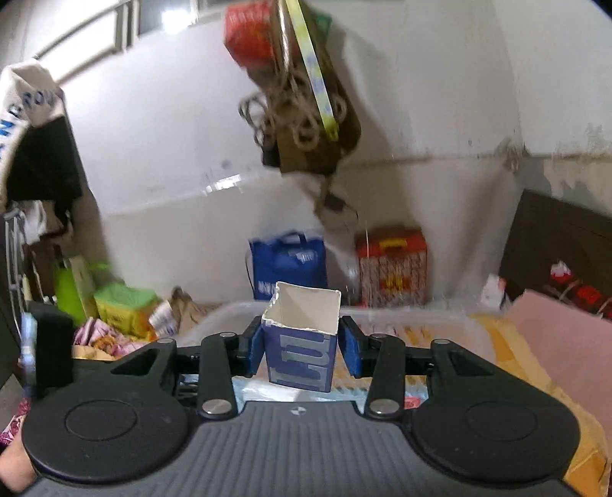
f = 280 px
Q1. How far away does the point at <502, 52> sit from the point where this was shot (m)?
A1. Maybe 0.710 m.

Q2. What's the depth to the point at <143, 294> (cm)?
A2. I'd estimate 102.0 cm.

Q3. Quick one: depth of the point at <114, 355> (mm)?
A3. I'd say 801 mm.

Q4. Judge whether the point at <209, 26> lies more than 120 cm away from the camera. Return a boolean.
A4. False

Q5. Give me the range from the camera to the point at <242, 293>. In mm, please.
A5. Roughly 1069 mm from the viewpoint.

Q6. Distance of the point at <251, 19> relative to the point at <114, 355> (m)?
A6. I'd say 1.164 m.

